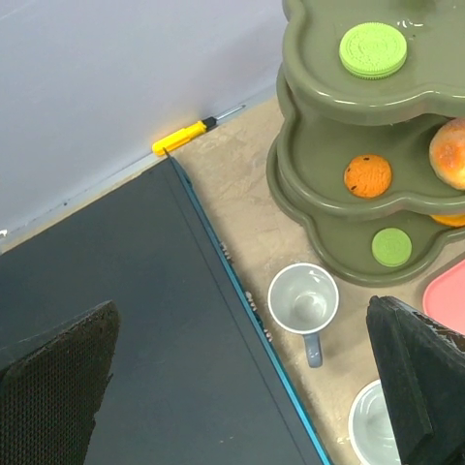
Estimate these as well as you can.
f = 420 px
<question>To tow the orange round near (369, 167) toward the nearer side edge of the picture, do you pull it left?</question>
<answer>No</answer>
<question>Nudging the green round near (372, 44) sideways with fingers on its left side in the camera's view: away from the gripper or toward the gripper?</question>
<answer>Away from the gripper</answer>
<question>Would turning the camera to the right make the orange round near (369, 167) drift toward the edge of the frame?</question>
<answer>No</answer>
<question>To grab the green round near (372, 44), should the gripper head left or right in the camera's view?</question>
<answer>Right</answer>
